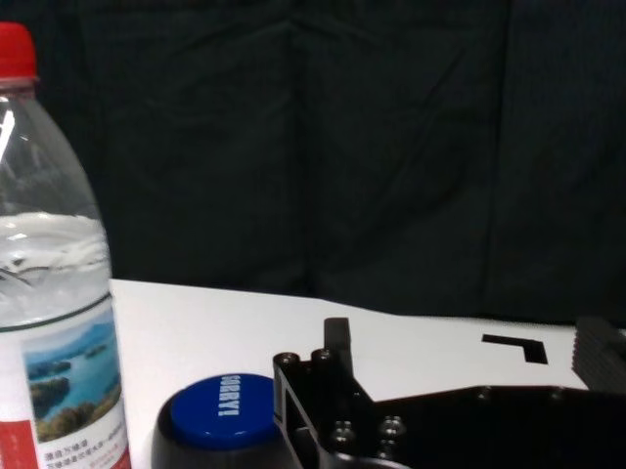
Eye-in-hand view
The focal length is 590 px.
In the real scene, the spot at column 265, row 433 and the spot at column 241, row 58 are separated by 0.332 metres, point to point.
The spot at column 86, row 224 lies at a distance from the spot at column 128, row 300 of about 0.371 metres.
The straight-line distance between the spot at column 496, row 335 and the spot at column 203, row 102 is 0.324 metres.
The distance from the camera to the spot at column 265, row 433 is 0.305 metres.
The distance between the lens and the spot at column 496, row 335 is 0.495 metres.
In this photo, of the spot at column 128, row 300 and the spot at column 86, row 224, the one closer to the camera is the spot at column 86, row 224.
The camera is separated from the spot at column 203, row 102 by 0.529 metres.
